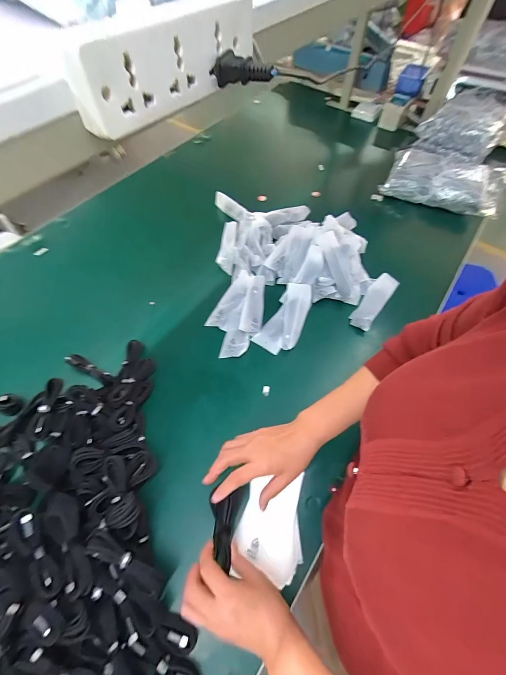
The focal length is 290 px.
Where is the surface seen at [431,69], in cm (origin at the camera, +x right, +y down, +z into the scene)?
(70.7, -106.3, 116.8)

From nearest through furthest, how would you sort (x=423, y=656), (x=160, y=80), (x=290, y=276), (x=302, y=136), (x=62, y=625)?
(x=423, y=656), (x=160, y=80), (x=62, y=625), (x=290, y=276), (x=302, y=136)

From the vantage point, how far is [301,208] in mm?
833

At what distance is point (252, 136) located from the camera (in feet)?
3.826

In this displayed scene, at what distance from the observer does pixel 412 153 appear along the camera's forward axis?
1.014 metres

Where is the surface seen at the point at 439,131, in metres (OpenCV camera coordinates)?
(0.631, -0.699, 0.999)

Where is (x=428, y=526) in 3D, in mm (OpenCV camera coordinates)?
(108, 117, 183)

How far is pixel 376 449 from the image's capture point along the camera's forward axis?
248 millimetres

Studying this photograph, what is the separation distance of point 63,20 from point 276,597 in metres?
0.584

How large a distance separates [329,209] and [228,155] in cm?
48.0

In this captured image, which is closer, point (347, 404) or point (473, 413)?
point (473, 413)

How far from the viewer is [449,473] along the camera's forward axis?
0.189 m

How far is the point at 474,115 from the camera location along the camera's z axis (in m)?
1.018

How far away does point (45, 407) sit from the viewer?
1.748ft

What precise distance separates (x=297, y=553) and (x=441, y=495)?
36.2cm

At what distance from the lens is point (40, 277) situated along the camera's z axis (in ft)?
2.607

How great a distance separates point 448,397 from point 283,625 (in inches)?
12.21

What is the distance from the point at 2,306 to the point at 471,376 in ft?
3.307

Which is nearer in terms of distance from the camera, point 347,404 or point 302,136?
point 347,404

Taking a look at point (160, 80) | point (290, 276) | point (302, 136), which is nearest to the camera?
point (160, 80)

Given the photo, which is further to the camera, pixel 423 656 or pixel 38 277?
pixel 38 277

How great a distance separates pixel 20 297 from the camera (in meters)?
0.793

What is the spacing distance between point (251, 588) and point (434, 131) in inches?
53.19
